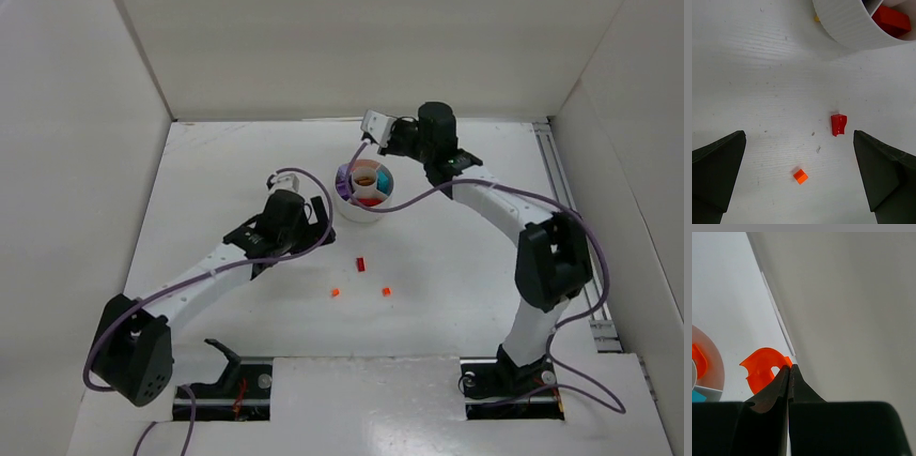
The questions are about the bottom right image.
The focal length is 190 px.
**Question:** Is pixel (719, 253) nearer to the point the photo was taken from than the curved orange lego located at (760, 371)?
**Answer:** No

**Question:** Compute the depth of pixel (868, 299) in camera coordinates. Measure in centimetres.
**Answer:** Estimated at 36.6 centimetres.

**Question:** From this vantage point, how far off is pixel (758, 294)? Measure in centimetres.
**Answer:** Somewhere near 44.4 centimetres.

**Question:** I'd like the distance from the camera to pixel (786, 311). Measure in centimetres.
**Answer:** Roughly 49.7 centimetres.

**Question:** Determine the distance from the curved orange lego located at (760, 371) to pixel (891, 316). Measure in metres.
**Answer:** Roughly 0.288 metres.

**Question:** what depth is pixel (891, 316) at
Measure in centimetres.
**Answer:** The camera is 35.0 centimetres from pixel (891, 316).

